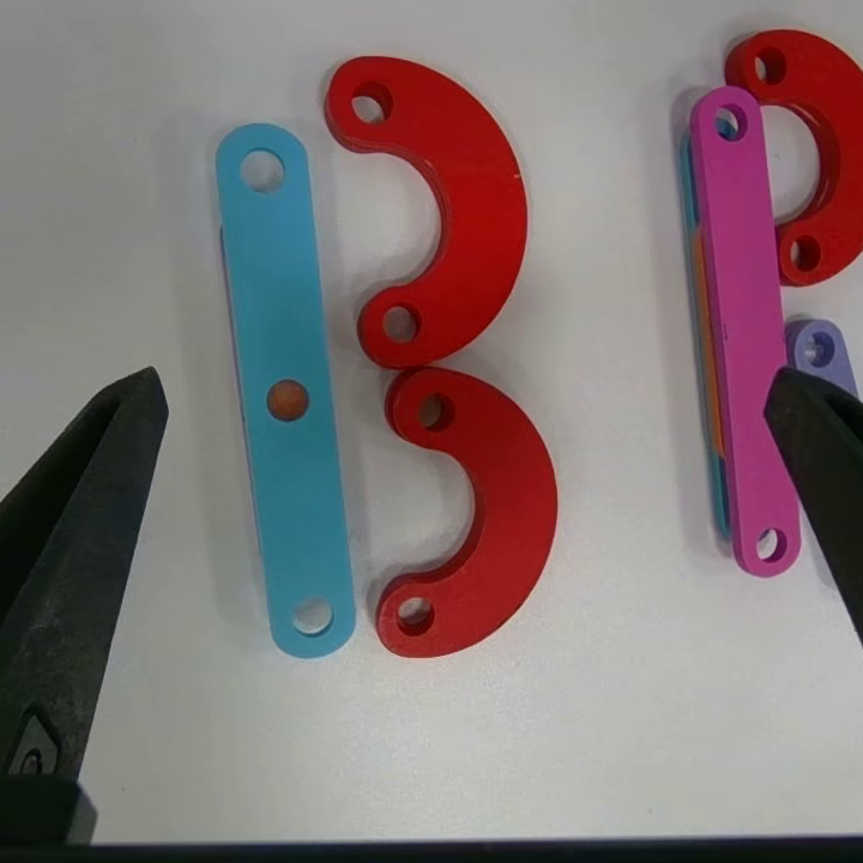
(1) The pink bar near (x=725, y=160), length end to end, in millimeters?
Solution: Maybe 130 millimeters.
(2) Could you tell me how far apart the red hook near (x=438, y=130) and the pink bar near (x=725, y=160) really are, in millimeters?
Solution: About 77 millimeters.
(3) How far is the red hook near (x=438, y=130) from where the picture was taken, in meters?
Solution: I'd estimate 0.182 meters.
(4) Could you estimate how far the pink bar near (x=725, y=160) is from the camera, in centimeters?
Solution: About 19.9 centimeters from the camera.
